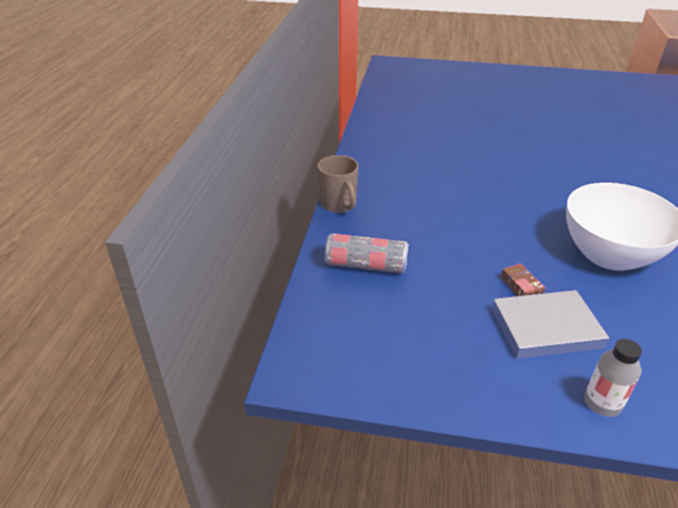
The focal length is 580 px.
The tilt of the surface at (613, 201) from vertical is 22 deg.
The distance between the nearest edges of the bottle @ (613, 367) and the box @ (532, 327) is 0.062 meters.
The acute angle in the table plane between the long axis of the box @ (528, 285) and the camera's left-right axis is 68 deg.
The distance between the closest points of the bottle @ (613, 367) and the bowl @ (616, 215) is 0.219 meters.
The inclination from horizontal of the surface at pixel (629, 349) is 1 deg.
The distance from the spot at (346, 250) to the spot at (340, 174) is 0.240 meters.
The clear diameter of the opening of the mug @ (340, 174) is 0.071 meters.
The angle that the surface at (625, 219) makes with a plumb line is 35 deg.
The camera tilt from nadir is 51 deg.
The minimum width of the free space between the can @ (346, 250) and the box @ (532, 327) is 0.149 meters.
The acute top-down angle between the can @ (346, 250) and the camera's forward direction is 80 deg.
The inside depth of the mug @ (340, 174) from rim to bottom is 0.080 meters.
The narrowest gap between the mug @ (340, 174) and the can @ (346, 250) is 0.092 meters.
